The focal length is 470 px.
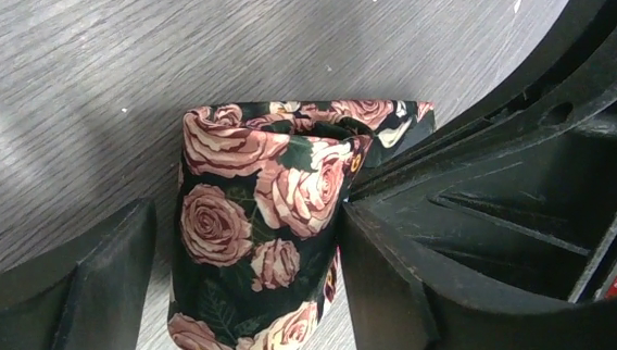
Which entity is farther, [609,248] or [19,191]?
[609,248]

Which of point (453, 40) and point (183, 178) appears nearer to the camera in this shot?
point (183, 178)

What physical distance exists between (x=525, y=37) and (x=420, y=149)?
0.256 metres

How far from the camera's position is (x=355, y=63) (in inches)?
8.66

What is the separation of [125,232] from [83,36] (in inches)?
2.23

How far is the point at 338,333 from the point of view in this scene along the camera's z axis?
0.253 m

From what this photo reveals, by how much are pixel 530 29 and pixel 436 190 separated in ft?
0.910

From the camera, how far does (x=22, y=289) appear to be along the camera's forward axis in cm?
7.2

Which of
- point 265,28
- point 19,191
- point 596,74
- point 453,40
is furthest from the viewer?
point 453,40

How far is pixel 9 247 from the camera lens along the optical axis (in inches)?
4.69

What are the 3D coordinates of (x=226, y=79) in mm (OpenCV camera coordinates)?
(-30, -34, 164)

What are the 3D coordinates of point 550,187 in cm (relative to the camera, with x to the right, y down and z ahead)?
(7.6, 0.4, 15.8)

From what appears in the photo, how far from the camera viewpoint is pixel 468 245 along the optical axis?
0.172 meters

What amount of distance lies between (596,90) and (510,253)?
0.203 ft

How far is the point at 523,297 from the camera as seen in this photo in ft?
0.252

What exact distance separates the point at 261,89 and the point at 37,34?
83 millimetres

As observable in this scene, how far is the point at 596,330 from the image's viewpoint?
0.047m

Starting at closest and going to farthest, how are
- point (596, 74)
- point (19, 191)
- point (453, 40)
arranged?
1. point (19, 191)
2. point (596, 74)
3. point (453, 40)

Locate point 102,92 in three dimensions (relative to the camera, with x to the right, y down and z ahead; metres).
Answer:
(-0.060, -0.024, 0.130)

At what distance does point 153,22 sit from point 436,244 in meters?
0.122

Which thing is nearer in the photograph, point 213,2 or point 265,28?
point 213,2

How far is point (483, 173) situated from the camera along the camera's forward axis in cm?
15.9

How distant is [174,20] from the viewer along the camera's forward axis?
0.472 ft
